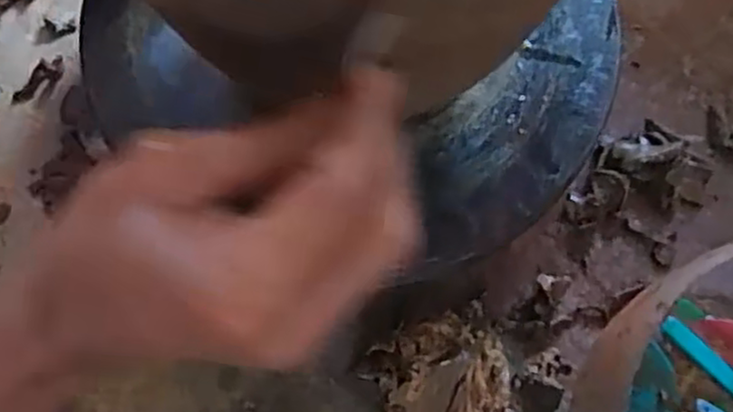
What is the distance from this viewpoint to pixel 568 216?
0.510 meters

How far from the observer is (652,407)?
43.6cm

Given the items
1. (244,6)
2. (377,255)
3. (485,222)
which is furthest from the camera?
(485,222)

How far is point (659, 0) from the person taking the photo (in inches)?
22.96

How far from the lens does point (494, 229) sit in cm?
40.9

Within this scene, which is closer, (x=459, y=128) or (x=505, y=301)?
(x=459, y=128)

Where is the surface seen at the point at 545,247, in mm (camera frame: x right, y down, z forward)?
(129, 30, 502)

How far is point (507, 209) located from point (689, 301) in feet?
0.527

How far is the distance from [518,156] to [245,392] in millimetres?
236

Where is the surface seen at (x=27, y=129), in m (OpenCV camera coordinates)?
(-0.254, -0.057, 0.527)

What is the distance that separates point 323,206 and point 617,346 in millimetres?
230

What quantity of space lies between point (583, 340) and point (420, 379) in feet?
0.406

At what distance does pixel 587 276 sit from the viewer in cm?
49.7

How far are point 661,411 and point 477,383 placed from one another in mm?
116

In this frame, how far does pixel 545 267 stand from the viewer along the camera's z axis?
0.498 metres

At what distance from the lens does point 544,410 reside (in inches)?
18.03

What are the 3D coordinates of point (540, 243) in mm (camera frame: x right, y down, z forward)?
(126, 27, 503)

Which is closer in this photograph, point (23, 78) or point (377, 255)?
point (377, 255)

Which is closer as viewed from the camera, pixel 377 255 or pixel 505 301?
pixel 377 255

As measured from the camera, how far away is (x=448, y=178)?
0.424 metres

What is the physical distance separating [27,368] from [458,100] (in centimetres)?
29.0

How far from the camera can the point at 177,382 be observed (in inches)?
18.32

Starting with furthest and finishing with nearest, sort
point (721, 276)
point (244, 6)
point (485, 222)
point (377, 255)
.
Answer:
point (721, 276)
point (485, 222)
point (244, 6)
point (377, 255)
